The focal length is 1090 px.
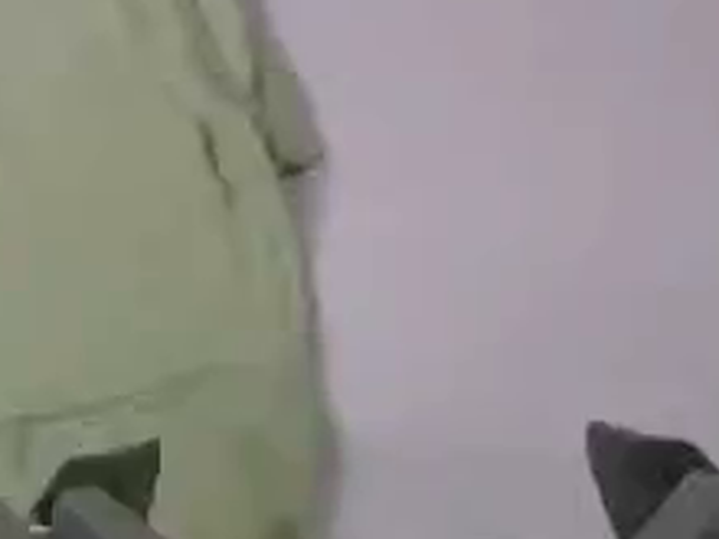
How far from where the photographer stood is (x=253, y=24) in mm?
460

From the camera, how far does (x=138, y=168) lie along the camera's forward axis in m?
0.37

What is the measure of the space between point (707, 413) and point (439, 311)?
79 millimetres

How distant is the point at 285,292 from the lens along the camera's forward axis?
0.32 m

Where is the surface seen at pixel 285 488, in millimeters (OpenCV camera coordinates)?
(-18, 52, 263)

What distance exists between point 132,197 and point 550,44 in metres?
0.19

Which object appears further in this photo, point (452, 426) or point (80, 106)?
point (80, 106)

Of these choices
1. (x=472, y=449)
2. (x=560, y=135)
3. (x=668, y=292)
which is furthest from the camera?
(x=560, y=135)

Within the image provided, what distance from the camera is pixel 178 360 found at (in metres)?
0.30

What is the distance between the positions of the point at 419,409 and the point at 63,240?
0.439 ft

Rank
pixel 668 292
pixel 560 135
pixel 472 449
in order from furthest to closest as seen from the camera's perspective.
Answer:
pixel 560 135 → pixel 668 292 → pixel 472 449

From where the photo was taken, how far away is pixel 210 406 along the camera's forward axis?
284 millimetres

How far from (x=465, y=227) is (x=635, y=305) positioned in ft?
0.20

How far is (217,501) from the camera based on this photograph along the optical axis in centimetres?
26.0

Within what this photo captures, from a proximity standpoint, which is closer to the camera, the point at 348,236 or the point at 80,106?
the point at 348,236

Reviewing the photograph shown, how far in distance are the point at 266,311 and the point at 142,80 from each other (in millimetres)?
152

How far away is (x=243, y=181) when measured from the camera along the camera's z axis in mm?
365

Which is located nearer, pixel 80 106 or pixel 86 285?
pixel 86 285

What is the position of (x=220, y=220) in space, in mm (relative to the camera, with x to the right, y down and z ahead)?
(-45, -16, 350)

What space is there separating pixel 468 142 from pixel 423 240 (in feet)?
0.19

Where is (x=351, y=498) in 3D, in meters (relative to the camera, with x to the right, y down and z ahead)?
(-0.002, 0.055, 0.262)

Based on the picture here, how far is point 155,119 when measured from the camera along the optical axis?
400 mm

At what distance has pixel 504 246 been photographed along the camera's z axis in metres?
0.34
